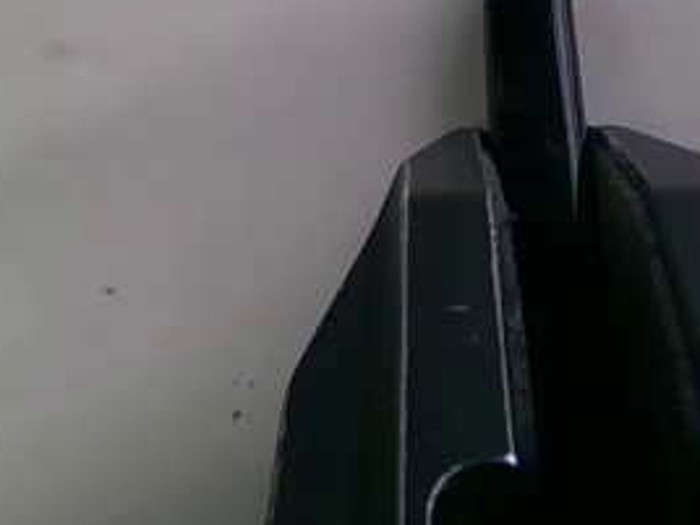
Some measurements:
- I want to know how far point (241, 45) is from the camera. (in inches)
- Around 4.5 in.
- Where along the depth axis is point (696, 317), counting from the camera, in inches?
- Around 2.6 in.
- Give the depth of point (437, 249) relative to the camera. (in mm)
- Around 71 mm.
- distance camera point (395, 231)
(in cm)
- Around 7.4 cm.
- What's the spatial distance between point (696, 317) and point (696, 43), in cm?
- Around 5.4 cm.
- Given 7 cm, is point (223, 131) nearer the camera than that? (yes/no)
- No.
